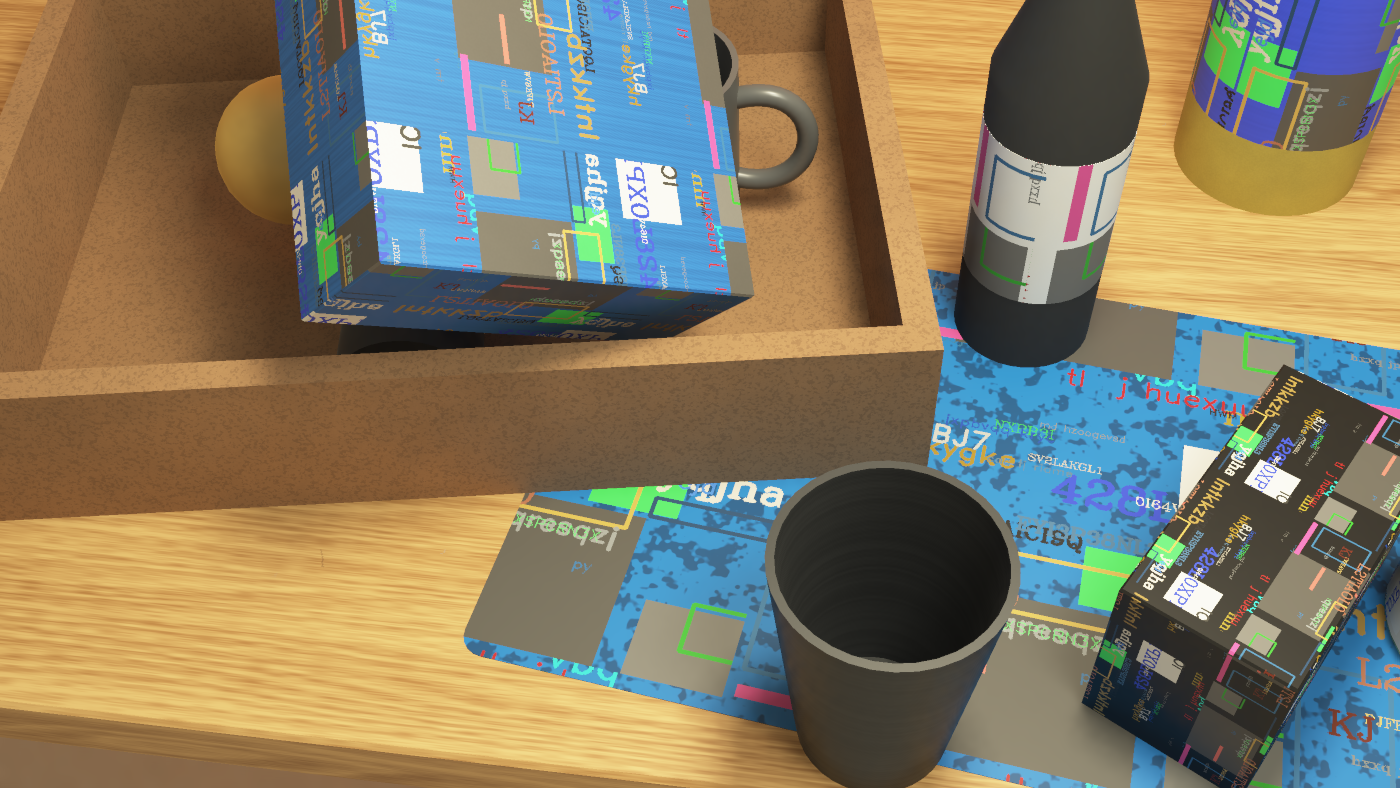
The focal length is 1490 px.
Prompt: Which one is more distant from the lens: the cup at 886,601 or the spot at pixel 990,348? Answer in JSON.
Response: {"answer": "spot at pixel 990,348"}

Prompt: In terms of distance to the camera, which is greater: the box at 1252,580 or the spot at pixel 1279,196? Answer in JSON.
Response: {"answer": "spot at pixel 1279,196"}

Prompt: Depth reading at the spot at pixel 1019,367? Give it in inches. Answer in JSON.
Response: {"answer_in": 25.9}

